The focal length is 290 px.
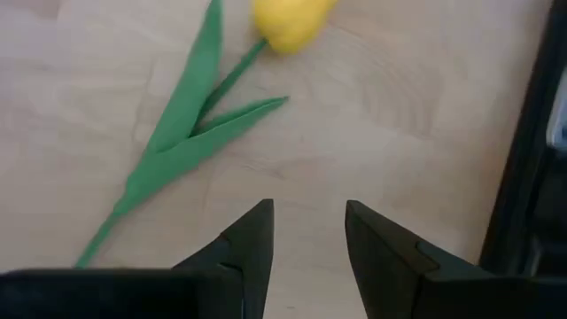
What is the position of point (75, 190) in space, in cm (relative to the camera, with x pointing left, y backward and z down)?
(10.8, -14.5, 1.5)

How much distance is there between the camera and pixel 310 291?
0.175 m

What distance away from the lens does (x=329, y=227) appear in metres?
0.175

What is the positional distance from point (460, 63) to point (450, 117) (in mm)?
35

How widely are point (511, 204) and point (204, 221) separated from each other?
0.638 feet

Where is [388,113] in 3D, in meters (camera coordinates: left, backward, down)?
(-0.064, -0.177, -0.029)

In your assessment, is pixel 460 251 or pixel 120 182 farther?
pixel 460 251

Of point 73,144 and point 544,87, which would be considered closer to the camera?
point 73,144

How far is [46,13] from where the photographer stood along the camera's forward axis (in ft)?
0.449

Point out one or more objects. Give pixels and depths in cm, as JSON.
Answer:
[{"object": "yellow tulip", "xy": [282, 25], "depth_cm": 13.6}]

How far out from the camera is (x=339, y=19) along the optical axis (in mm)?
166

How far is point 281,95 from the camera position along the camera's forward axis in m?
0.164

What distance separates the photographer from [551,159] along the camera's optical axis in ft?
0.581

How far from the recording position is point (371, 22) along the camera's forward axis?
0.559 feet

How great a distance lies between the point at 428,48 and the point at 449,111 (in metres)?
0.043

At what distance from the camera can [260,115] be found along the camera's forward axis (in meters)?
0.162

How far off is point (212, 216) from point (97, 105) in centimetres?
8.3

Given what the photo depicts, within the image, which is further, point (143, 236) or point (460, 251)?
point (460, 251)
